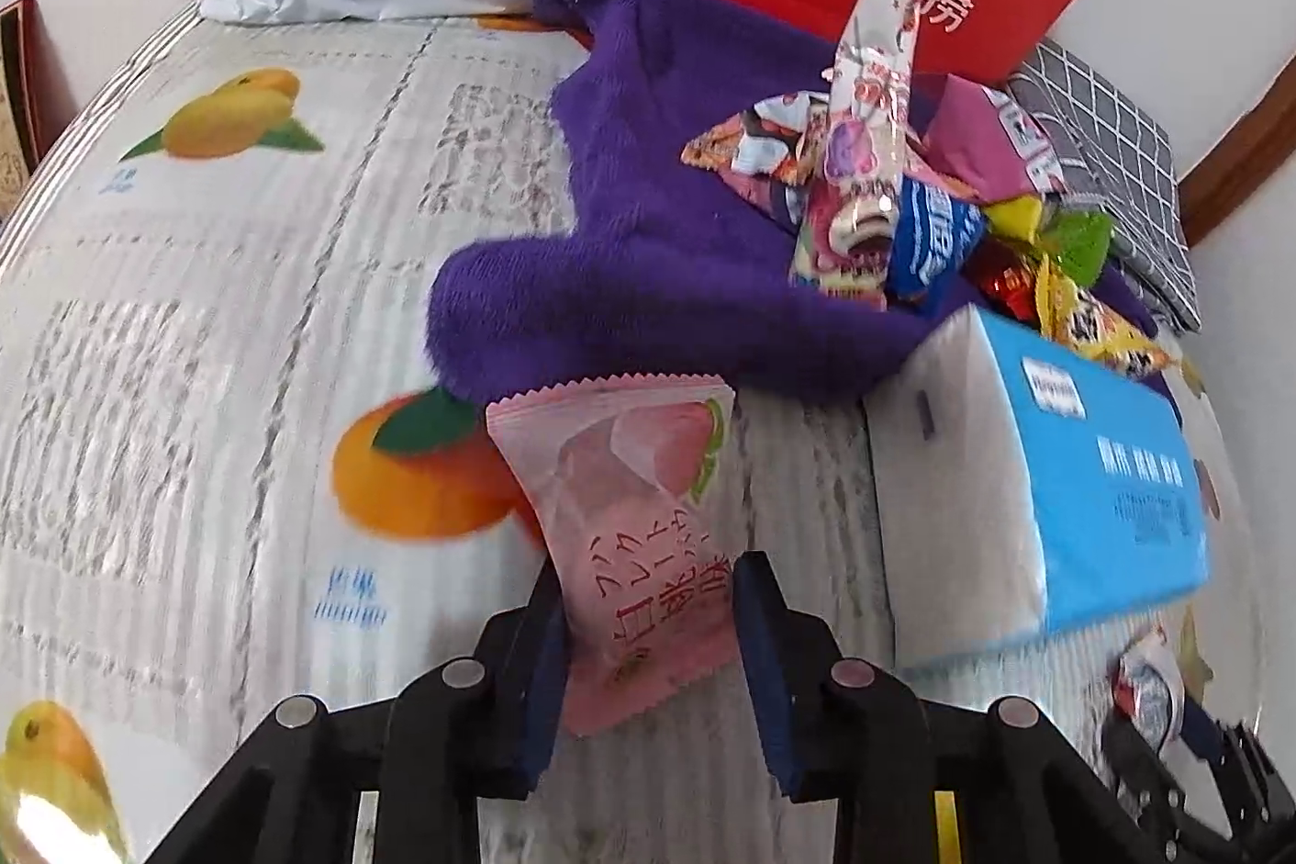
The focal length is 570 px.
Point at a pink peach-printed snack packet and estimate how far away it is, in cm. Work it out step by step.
Location: (629, 466)
Edges: (602, 379), (680, 688)
Apparent size = sqrt((680 - 602)**2 + (688 - 379)**2) = 319 px
True size ~ 6.5 cm
Depth = focal length * true size / apparent size = 570 * 6.5 / 319 = 11.6 cm
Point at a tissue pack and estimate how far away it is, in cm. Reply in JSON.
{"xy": [1078, 485], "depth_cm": 11.2}
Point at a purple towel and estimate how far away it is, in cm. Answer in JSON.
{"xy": [647, 228], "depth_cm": 12.8}
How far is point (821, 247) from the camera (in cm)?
15.0
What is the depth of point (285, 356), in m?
0.12
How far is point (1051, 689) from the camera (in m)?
0.15
